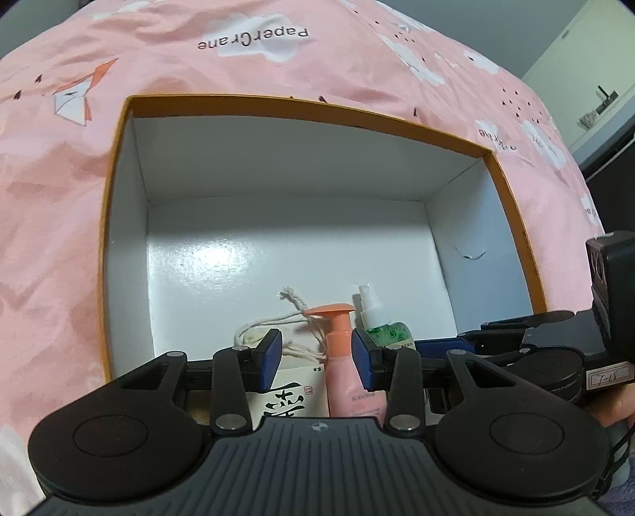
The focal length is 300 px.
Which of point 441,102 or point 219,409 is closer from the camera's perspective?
point 219,409

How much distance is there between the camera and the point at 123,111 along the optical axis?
4.40 inches

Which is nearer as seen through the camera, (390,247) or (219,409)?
(219,409)

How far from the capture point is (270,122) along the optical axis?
16.6 cm

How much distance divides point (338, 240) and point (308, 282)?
0.051 meters

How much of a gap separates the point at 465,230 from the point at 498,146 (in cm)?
39.9

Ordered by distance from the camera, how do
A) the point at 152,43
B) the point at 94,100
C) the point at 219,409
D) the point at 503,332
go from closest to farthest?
the point at 219,409 → the point at 503,332 → the point at 94,100 → the point at 152,43

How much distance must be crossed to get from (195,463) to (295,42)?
19.08 inches

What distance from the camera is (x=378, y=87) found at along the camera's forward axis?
0.377 metres

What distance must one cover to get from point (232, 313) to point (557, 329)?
0.237 m

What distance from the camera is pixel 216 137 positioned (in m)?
0.165

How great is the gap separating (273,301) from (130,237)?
119 mm

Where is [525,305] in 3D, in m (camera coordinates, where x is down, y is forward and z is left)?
(0.037, 0.216, -0.185)

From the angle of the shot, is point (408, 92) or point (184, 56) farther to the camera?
point (408, 92)

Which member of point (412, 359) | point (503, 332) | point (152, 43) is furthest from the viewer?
point (152, 43)

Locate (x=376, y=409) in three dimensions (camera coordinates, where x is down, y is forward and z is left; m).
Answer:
(0.103, 0.188, -0.041)

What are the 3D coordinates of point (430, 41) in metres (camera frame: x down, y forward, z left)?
(-0.737, 0.722, -0.371)

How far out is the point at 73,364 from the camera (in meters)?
0.114

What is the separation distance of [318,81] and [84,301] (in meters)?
0.380

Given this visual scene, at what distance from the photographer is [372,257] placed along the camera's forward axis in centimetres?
27.9

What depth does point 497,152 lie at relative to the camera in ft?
1.634

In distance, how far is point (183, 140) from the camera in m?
0.159

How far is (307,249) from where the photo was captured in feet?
0.837
